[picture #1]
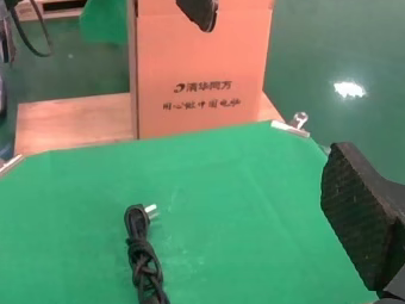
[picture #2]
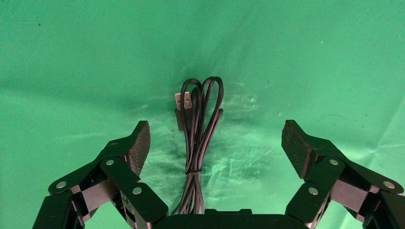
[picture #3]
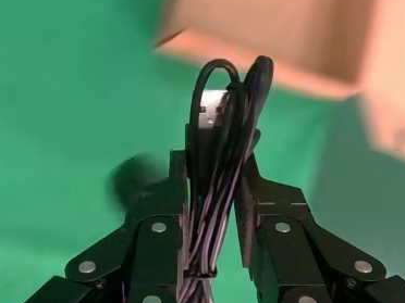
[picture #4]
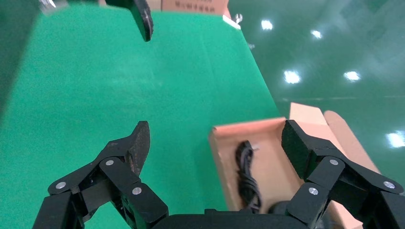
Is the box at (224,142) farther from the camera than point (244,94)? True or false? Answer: false
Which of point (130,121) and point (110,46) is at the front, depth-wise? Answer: point (130,121)
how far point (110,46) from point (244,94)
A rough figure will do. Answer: 0.4 m
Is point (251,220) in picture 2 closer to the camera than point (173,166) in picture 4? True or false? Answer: true
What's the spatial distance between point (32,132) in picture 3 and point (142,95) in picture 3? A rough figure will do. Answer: 0.1 m
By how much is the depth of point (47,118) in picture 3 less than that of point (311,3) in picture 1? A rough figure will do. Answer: 2.9 m
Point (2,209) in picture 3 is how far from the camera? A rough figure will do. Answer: 0.4 m
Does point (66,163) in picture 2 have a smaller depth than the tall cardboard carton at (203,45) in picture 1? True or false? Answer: true
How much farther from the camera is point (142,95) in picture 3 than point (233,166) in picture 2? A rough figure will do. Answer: 0.2 m
